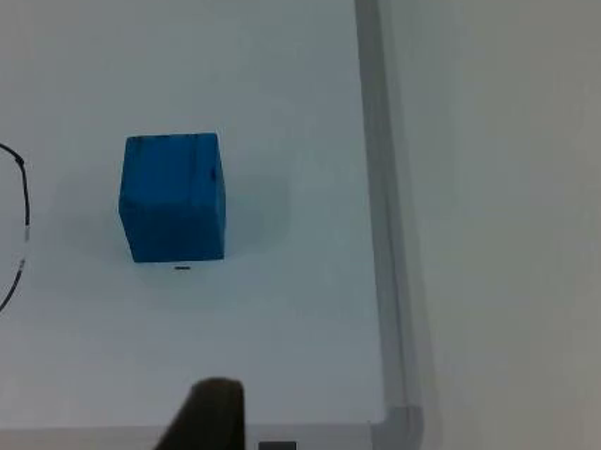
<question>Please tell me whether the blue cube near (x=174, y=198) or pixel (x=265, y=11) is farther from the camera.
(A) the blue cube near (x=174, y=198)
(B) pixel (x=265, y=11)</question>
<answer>(B) pixel (x=265, y=11)</answer>
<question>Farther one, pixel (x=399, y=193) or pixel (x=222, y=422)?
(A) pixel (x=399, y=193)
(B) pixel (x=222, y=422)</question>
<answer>(A) pixel (x=399, y=193)</answer>
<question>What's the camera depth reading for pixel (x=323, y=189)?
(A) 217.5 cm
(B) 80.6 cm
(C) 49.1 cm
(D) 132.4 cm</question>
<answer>(C) 49.1 cm</answer>
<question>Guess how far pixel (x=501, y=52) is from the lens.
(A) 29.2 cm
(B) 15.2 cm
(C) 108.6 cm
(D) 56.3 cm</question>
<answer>(D) 56.3 cm</answer>
